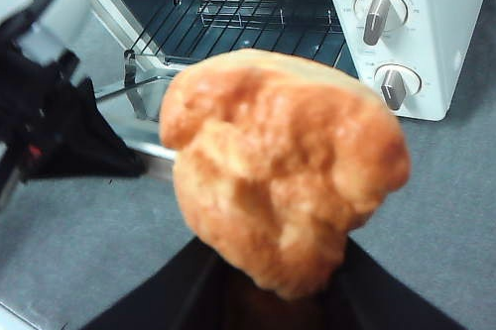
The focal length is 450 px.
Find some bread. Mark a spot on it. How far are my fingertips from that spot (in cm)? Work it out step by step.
Where the fingertips would meet: pixel (272, 221), depth ≈ 12.3 cm
Bread: pixel (281, 166), depth ≈ 8.0 cm
Forward = object depth - fingertip depth = 8.0 - 12.3 = -4.3 cm
Right of the fingertips ≈ 0.1 cm
Down from the fingertips ≈ -2.0 cm
Distance = √(forward² + right² + down²) = √((-4.3)² + 0.1² + (-2.0)²) = 4.7 cm
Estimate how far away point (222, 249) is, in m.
0.08
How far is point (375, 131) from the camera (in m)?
0.08
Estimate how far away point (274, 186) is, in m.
0.08
